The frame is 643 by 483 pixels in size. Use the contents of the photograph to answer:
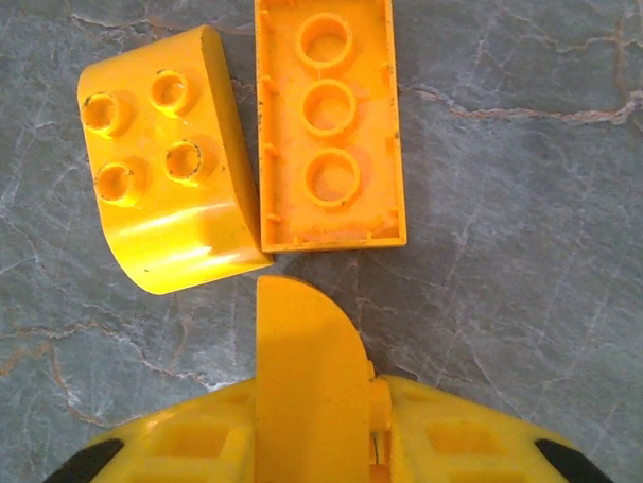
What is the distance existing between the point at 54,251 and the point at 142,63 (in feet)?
0.191

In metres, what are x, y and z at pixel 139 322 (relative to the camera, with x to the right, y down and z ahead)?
(-0.048, 0.021, 0.109)

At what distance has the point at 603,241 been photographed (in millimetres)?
93

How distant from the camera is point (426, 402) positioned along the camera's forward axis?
3.01 inches

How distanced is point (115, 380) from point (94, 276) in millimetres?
28

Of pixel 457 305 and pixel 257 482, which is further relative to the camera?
pixel 457 305

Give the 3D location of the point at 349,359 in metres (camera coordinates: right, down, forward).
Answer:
(0.005, 0.020, 0.071)

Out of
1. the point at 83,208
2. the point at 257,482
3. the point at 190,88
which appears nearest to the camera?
the point at 257,482

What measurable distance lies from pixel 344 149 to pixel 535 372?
0.067m

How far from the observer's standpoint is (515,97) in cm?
9.9

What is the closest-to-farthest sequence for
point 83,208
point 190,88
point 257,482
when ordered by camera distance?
point 257,482, point 190,88, point 83,208

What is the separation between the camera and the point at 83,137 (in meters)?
0.116

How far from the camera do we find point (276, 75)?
9.9 centimetres

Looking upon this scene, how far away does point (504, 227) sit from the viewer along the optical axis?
9.7 cm

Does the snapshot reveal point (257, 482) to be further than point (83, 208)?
No

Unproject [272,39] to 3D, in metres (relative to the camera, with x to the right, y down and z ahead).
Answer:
(-0.012, -0.048, 0.099)

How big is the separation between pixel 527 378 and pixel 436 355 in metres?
0.021

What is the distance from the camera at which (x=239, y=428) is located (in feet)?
0.223

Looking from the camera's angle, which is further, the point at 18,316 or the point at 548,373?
the point at 18,316

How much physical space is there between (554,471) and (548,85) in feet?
0.275

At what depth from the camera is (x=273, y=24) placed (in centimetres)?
9.9

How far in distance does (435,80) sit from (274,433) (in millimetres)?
87

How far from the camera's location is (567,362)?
9.2 centimetres
